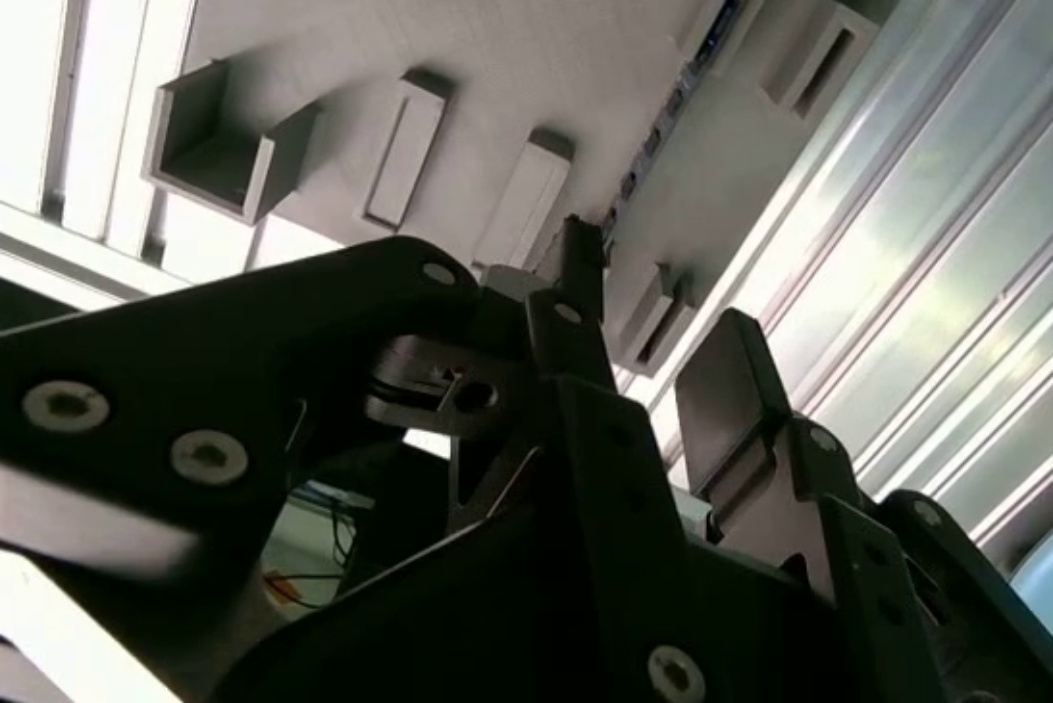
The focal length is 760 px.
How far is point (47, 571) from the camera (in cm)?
6.3
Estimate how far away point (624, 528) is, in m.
0.08
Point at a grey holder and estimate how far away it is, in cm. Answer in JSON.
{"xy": [237, 172], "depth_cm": 26.7}
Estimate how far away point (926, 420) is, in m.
0.34
